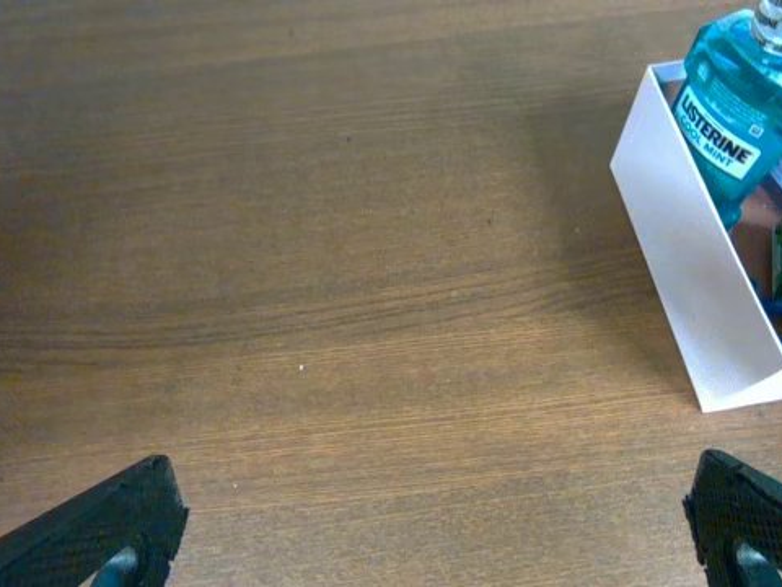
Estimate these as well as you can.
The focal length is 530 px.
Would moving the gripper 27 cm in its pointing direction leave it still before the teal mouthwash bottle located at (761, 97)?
no
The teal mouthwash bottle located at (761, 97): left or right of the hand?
right
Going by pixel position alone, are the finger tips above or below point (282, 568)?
above
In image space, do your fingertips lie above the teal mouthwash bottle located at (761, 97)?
no
